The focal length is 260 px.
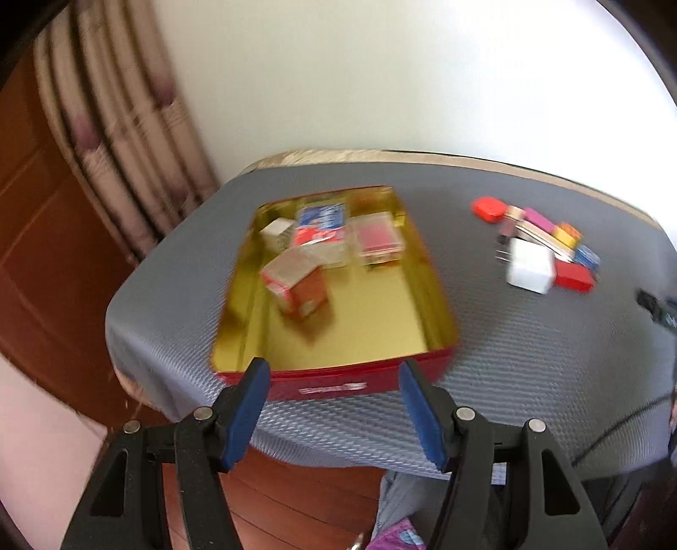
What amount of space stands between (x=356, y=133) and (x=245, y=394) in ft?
2.013

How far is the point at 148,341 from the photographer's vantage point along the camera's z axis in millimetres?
266

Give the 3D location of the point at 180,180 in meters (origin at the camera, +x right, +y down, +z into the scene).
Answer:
(-0.495, -0.359, 0.672)

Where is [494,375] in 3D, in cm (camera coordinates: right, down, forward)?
(12.8, 6.6, 17.5)

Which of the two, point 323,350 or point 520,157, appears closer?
point 323,350

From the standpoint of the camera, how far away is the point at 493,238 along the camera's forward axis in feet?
0.914

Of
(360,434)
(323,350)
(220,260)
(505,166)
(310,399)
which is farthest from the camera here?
(505,166)

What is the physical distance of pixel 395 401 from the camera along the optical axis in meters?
0.181

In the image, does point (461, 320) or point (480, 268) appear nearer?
point (461, 320)

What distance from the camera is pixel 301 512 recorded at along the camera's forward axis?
520mm

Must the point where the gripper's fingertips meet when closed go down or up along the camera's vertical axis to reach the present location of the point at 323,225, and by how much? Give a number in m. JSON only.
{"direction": "up", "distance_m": 0.111}

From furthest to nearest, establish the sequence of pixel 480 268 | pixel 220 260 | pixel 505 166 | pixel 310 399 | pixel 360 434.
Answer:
pixel 505 166
pixel 220 260
pixel 480 268
pixel 310 399
pixel 360 434

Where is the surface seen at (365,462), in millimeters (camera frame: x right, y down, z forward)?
(22, 126, 164)

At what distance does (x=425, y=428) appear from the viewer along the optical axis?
77 mm

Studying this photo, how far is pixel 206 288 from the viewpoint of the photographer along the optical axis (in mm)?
305

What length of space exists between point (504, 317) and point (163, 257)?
506 mm

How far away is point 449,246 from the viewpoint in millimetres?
281

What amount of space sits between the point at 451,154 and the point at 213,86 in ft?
2.186

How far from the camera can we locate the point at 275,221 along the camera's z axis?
315 millimetres

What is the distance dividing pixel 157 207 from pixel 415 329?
795mm

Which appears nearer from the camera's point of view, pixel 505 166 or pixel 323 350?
pixel 323 350

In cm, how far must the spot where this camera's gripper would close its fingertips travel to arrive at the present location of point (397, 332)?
10.4

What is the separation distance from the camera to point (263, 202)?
436 millimetres

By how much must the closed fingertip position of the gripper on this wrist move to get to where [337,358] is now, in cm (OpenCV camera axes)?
(0.2, 2.0, 8.3)

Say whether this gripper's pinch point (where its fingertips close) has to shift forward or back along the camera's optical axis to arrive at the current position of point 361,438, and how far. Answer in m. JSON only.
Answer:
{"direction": "forward", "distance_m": 0.037}

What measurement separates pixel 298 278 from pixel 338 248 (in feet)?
0.200

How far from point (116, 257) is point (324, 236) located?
0.713 metres
